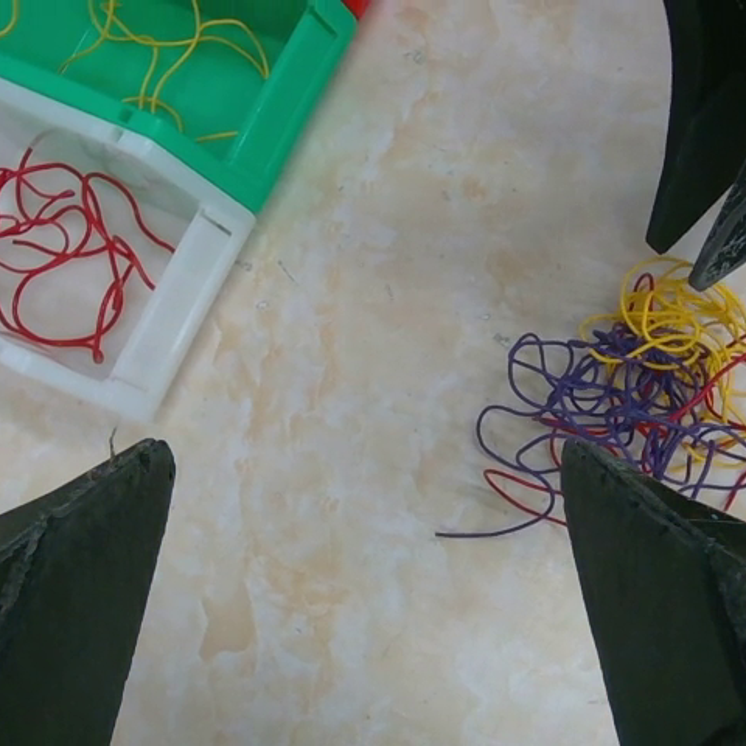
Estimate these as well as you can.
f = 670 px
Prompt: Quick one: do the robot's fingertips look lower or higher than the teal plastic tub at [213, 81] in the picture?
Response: The robot's fingertips are lower in the picture.

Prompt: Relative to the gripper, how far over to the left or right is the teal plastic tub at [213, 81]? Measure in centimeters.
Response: It comes to 8.9 cm left.

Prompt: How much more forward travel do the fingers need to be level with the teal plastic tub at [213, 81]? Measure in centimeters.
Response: 30.3 cm forward.

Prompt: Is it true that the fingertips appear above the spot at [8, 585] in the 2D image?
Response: Yes.

